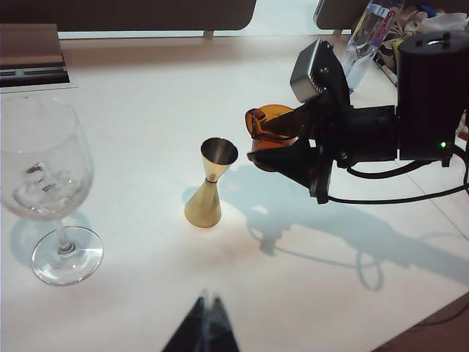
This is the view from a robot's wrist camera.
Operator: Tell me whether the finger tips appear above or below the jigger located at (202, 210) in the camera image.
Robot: Below.
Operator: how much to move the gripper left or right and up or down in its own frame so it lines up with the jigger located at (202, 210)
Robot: 4.4 cm to the left; 17.2 cm down.
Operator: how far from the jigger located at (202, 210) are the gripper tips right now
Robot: 34.5 cm.
